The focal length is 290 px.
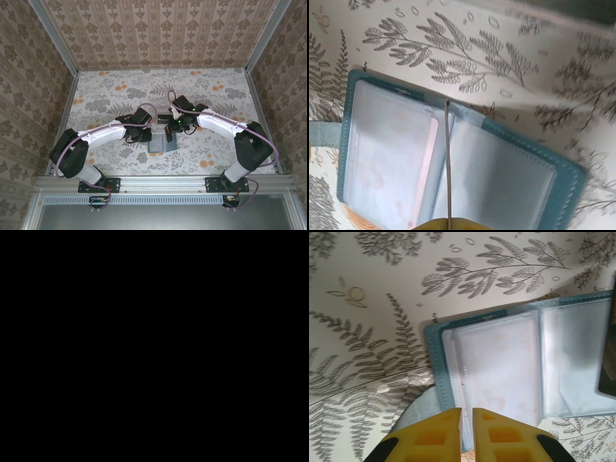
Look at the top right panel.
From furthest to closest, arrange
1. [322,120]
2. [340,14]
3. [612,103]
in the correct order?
[322,120] > [340,14] > [612,103]

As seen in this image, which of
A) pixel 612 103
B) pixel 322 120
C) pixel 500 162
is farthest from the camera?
pixel 322 120

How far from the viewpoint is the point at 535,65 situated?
0.483 feet

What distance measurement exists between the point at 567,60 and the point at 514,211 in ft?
0.278

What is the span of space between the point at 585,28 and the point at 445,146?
9.2 cm

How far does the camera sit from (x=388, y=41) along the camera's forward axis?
0.583 ft

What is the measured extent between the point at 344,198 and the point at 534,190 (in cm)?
13.9

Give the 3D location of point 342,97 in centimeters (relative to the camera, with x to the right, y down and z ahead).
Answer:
(-8.5, -1.3, 20.2)

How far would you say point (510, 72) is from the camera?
15.3 centimetres

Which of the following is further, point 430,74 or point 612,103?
point 430,74

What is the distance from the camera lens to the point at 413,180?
178 millimetres

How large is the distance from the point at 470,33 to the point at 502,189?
87 millimetres

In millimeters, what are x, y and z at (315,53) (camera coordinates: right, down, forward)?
(-106, -45, 204)

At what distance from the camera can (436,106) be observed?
6.54 inches

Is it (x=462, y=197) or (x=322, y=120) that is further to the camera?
(x=322, y=120)

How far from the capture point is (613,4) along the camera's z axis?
130mm

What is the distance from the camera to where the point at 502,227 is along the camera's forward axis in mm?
165

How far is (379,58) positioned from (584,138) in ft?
0.418

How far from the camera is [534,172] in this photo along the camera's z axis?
0.156 m

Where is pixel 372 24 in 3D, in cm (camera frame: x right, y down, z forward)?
(-5.6, -5.7, 18.0)

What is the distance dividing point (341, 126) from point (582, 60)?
0.158m

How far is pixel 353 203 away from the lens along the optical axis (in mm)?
204
